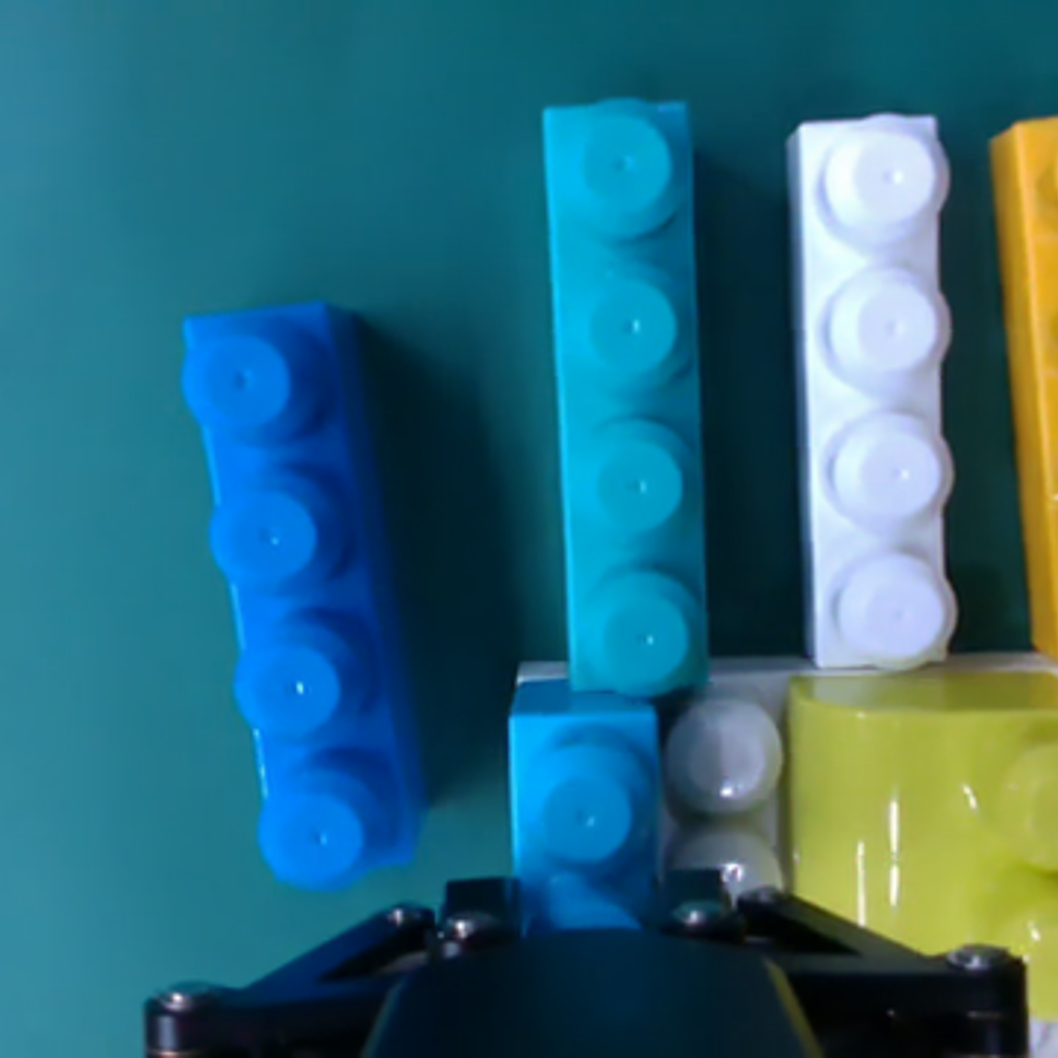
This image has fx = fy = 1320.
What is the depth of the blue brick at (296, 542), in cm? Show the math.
Actual size: about 12.0 cm
Endpoints: (261, 310), (348, 883)
Size in the image = sqrt((348 - 261)^2 + (883 - 310)^2) = 580 px
Distance = focal length * actual size / size in the image = 1320 * 12.0 / 580 = 27.3 cm
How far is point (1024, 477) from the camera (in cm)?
32.6
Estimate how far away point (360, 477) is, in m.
0.29
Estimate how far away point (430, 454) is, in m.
0.33
